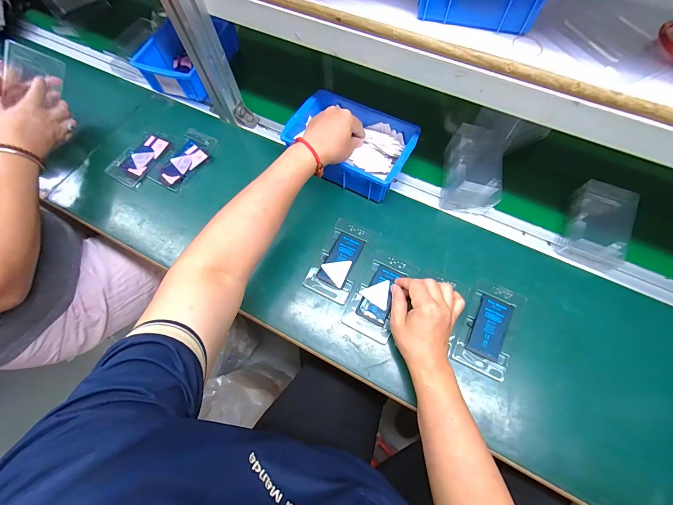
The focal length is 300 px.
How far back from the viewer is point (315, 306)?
44.9 cm

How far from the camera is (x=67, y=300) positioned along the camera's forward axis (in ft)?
1.95

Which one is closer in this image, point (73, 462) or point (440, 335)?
point (73, 462)

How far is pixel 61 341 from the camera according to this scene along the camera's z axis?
2.000ft

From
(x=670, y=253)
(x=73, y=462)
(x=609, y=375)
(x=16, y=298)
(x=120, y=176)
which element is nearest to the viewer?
(x=73, y=462)

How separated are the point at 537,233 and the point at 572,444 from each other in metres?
0.30

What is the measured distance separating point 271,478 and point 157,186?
1.646 ft

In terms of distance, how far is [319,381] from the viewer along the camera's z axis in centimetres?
50.8

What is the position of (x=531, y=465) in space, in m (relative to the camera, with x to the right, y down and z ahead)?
(0.246, 0.270, 0.377)

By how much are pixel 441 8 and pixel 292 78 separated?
0.55 m

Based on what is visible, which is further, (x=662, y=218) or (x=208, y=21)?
(x=662, y=218)

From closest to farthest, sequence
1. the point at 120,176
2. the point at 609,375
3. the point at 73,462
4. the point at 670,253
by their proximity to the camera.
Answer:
the point at 73,462 → the point at 609,375 → the point at 120,176 → the point at 670,253

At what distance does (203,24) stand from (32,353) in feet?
2.22

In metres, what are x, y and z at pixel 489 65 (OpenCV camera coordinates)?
(0.164, -0.201, 0.321)

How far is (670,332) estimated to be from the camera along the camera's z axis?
0.43 metres

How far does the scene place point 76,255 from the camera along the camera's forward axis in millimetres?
626

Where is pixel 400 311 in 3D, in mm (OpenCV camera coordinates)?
(85, 79, 399)

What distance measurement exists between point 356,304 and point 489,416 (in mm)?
226

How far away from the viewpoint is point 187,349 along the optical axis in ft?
0.87

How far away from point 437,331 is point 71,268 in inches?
27.95

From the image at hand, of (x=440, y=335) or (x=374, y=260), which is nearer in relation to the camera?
(x=440, y=335)

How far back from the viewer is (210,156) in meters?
0.55

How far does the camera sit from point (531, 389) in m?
0.40
